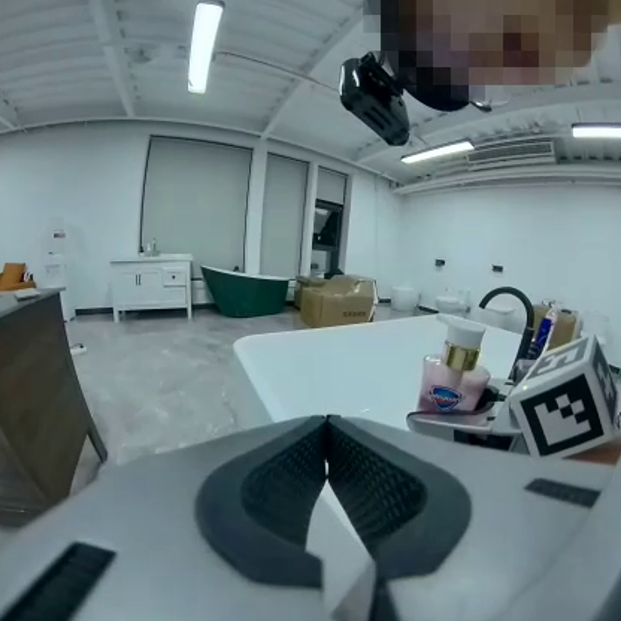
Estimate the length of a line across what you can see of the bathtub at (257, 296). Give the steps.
True size ≈ 111.5 cm
Edges: (207, 289), (286, 301)
Size in the image = √((286 - 207)² + (301 - 289)²) = 80 px
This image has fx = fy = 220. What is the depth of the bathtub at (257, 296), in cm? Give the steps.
Depth = focal length · true size / size in the image = 220 · 111.5 / 80 = 306.6 cm
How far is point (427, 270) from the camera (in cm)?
428.8
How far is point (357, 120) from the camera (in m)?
2.583
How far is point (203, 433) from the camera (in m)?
0.990
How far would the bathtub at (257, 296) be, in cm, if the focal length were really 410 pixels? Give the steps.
Depth = focal length · true size / size in the image = 410 · 111.5 / 80 = 571.4 cm
